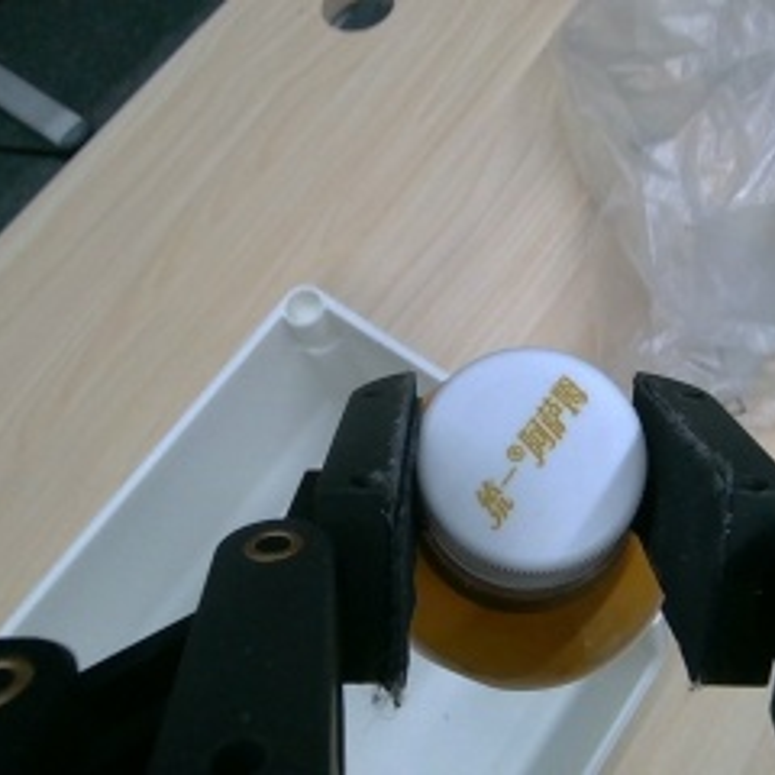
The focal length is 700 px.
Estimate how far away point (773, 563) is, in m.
0.074
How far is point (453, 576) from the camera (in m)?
0.095
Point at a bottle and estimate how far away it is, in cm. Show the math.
Pixel: (537, 589)
Endpoints: (427, 518), (631, 518)
Span in the image = 631 - 427 = 204 px
Physical span ≈ 2.5 cm
Depth = focal length * physical span / span in the image = 700 * 2.5 / 204 = 8.6 cm
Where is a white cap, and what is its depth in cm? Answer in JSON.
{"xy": [527, 444], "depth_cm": 8.9}
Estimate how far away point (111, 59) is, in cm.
140.9
